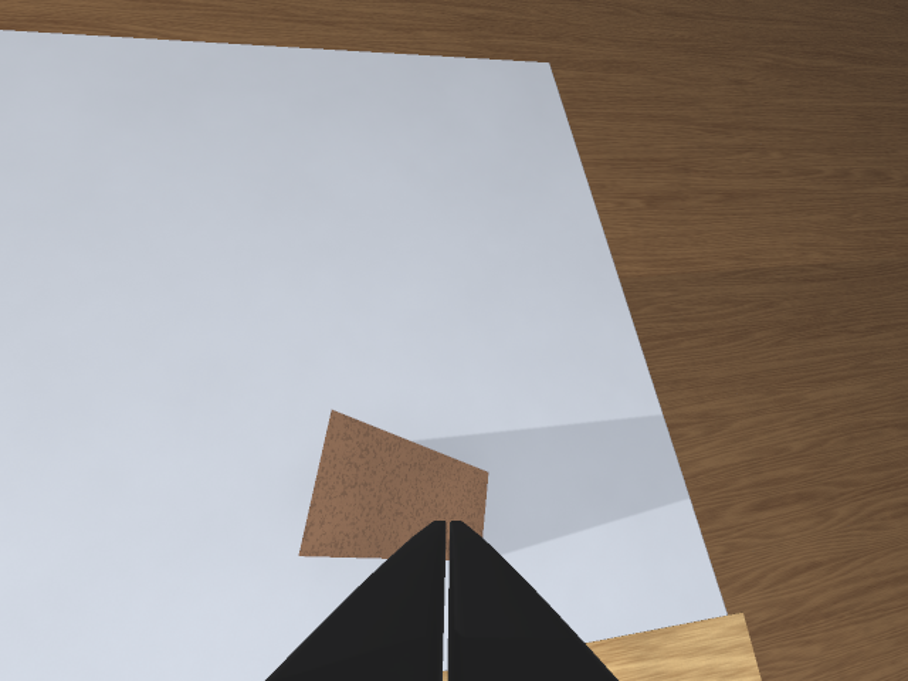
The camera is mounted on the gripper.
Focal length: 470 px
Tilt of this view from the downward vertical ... 24 degrees
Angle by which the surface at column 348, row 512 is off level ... 50 degrees
